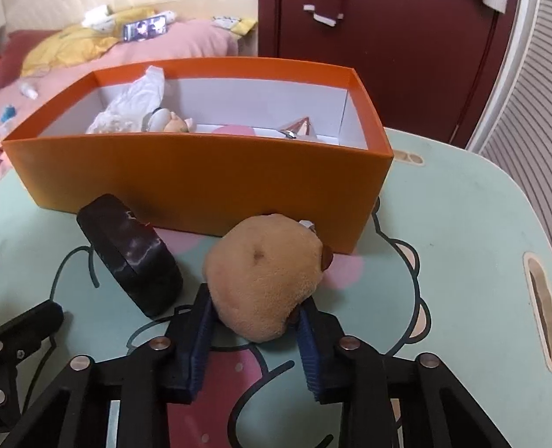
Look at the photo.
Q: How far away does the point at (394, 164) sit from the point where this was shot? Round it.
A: about 22 centimetres
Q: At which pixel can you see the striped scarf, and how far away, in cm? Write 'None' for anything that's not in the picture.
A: None
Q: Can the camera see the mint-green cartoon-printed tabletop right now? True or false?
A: true
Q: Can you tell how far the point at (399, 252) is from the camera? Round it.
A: about 15 centimetres
